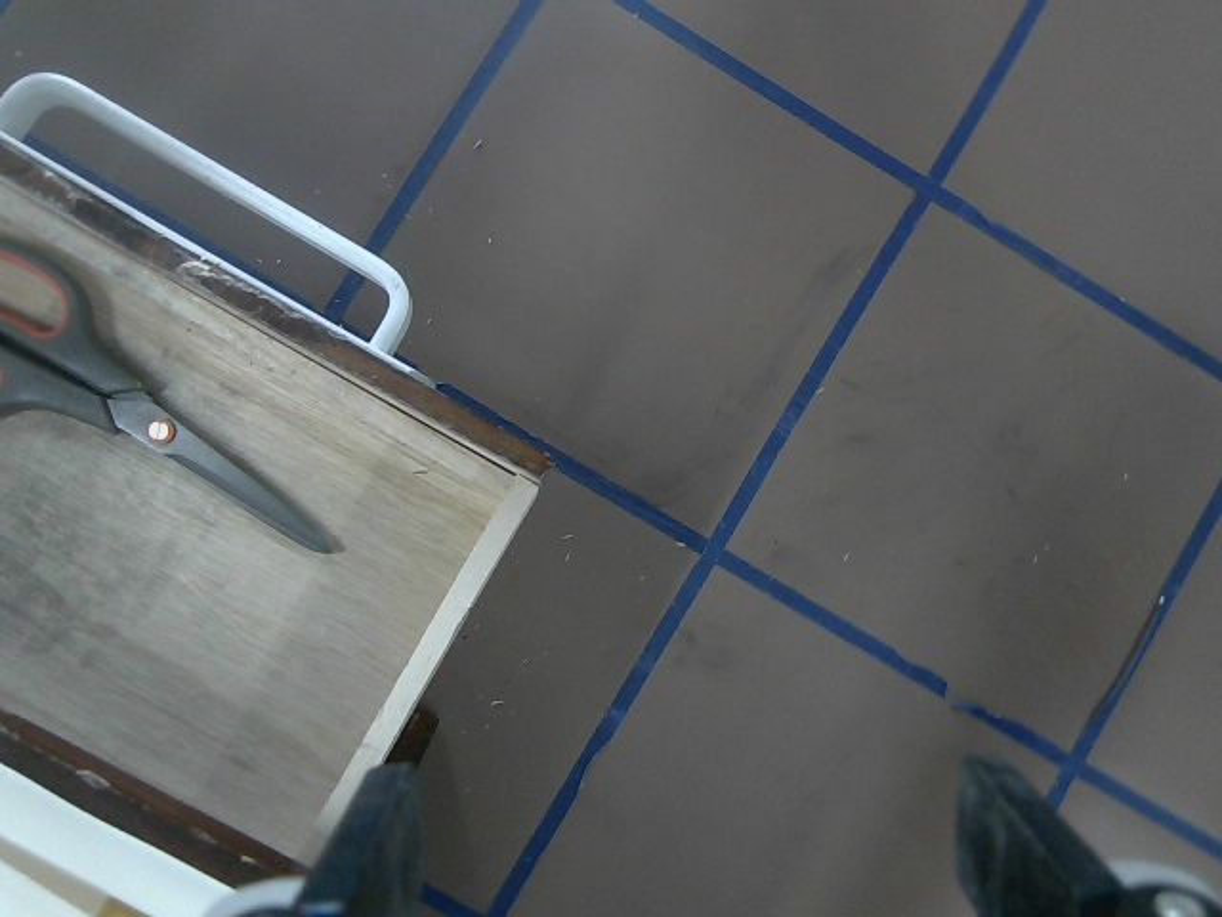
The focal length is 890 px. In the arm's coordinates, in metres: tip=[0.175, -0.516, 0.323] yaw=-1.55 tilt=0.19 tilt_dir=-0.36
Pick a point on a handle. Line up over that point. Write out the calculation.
Handle: pixel (44, 306)
Going straight down, the gripper lands at: (601, 612)
Offset right in the image ≈ -0.224 m
Offset up in the image ≈ 0.138 m
Image right, in the arm's axes = (cos(yaw), sin(yaw)) = (cos(-1.55), sin(-1.55)) = (0.021, -1.000)
Image up, in the arm's axes = (-sin(yaw), cos(yaw)) = (1.000, 0.021)
Move = offset right × image right + offset up × image up = -0.224 × (0.021, -1.000) + 0.138 × (1.000, 0.021) = (0.133, 0.227) m
Target = tip + move = (0.175, -0.516) + (0.133, 0.227) = (0.308, -0.289) m
Distance to move = √(0.133² + 0.227²) = 0.263 m
Lined up to begin with (within 0.02 m)? 0.263 ≥ 0.02, so no
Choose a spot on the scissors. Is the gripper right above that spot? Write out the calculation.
Scissors: pixel (58, 367)
Going straight down, the gripper lands at: (601, 612)
Offset right in the image ≈ -0.218 m
Offset up in the image ≈ 0.113 m
Image right, in the arm's axes = (cos(yaw), sin(yaw)) = (cos(-1.55), sin(-1.55)) = (0.021, -1.000)
Image up, in the arm's axes = (-sin(yaw), cos(yaw)) = (1.000, 0.021)
Move = offset right × image right + offset up × image up = -0.218 × (0.021, -1.000) + 0.113 × (1.000, 0.021) = (0.108, 0.220) m
Target = tip + move = (0.175, -0.516) + (0.108, 0.220) = (0.283, -0.296) m
Distance to move = √(0.108² + 0.220²) = 0.245 m
Lined up (within 0.02 m)? 0.245 ≥ 0.02, so no
